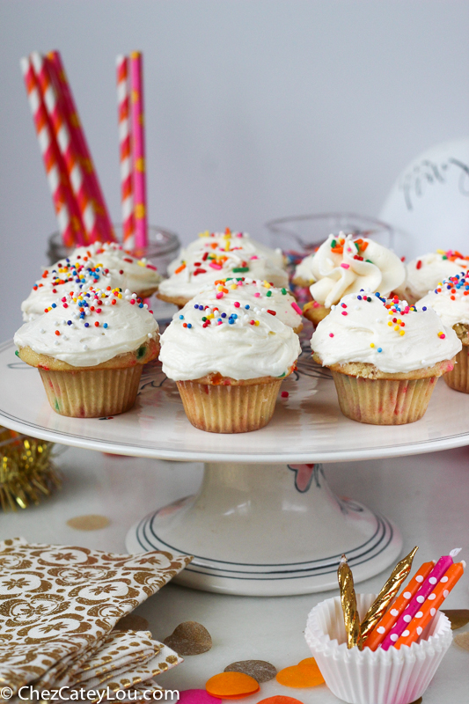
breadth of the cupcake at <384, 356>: 6.3cm
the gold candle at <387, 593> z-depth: 51.6cm
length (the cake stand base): 13.9cm
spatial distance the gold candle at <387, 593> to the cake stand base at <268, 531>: 10.6cm
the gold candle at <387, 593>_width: 0.7cm
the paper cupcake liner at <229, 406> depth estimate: 56.3cm
